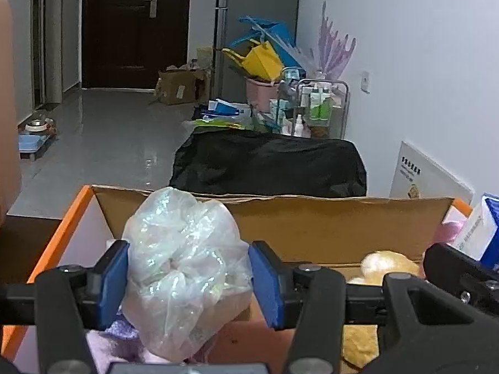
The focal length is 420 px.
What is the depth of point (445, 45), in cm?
102.5
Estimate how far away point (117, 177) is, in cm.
235.1
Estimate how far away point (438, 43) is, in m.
1.068
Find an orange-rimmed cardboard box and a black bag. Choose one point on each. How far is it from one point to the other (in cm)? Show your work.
Orange-rimmed cardboard box: pixel (327, 232), depth ≈ 33.0 cm
Black bag: pixel (216, 161), depth ≈ 107.3 cm
Gap across the image ≈ 6.2 cm
Depth gap = 107.3 - 33.0 = 74.3 cm
Distance = √(gap across the image² + depth gap²) = √(6.2² + 74.3²) = 74.6 cm
